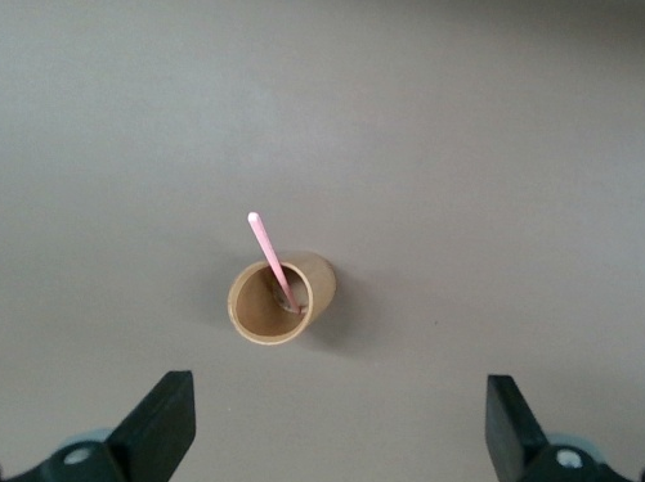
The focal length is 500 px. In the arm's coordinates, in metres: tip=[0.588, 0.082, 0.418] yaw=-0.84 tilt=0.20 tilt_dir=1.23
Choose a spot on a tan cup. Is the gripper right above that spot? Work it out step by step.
Tan cup: at (261, 315)
Where the gripper would land: (399, 275)
Offset right in the image ≈ -0.138 m
Offset up in the image ≈ -0.032 m
Image right, in the arm's axes = (cos(yaw), sin(yaw)) = (cos(-0.84), sin(-0.84)) = (0.667, -0.745)
Image up, in the arm's axes = (-sin(yaw), cos(yaw)) = (0.745, 0.667)
Move = offset right × image right + offset up × image up = -0.138 × (0.667, -0.745) + (-0.032) × (0.745, 0.667) = (-0.116, 0.081) m
Target = tip + move = (0.588, 0.082) + (-0.116, 0.081) = (0.472, 0.163) m
Distance to move = √((-0.116)² + 0.081²) = 0.141 m
Lined up (within 0.02 m)? 0.141 ≥ 0.02, so no
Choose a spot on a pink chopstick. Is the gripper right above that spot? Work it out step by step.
Pink chopstick: at (255, 223)
Where the gripper would land: (399, 275)
Offset right in the image ≈ -0.105 m
Offset up in the image ≈ 0.059 m
Image right, in the arm's axes = (cos(yaw), sin(yaw)) = (cos(-0.84), sin(-0.84)) = (0.667, -0.745)
Image up, in the arm's axes = (-sin(yaw), cos(yaw)) = (0.745, 0.667)
Move = offset right × image right + offset up × image up = -0.105 × (0.667, -0.745) + 0.059 × (0.745, 0.667) = (-0.026, 0.118) m
Target = tip + move = (0.588, 0.082) + (-0.026, 0.118) = (0.562, 0.200) m
Distance to move = √((-0.026)² + 0.118²) = 0.121 m
Lined up (within 0.02 m)? 0.121 ≥ 0.02, so no
